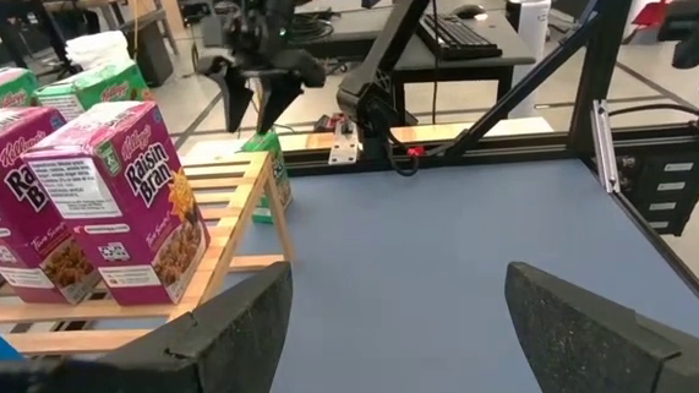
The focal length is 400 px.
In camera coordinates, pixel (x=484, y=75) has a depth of 102cm.
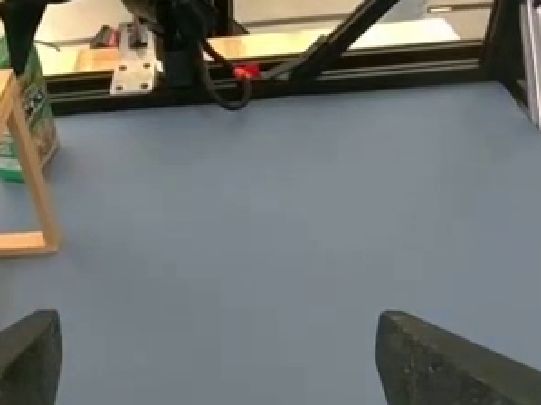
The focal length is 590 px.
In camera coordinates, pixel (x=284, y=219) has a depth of 54cm.
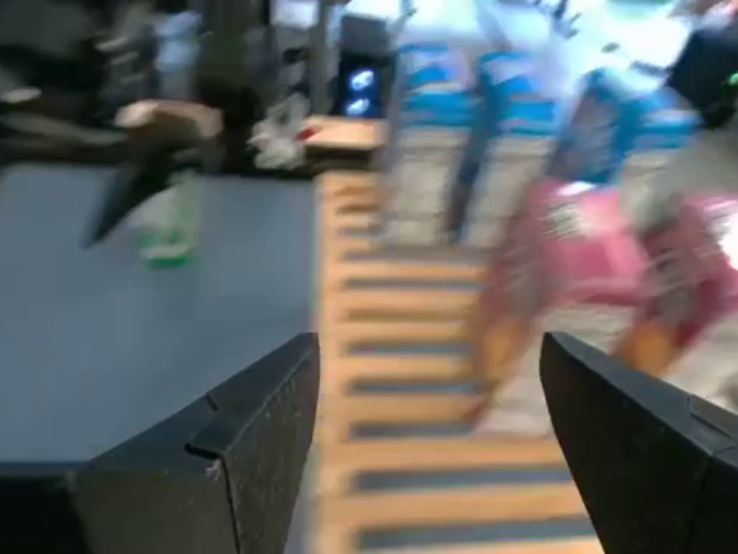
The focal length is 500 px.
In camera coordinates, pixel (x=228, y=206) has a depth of 65cm.
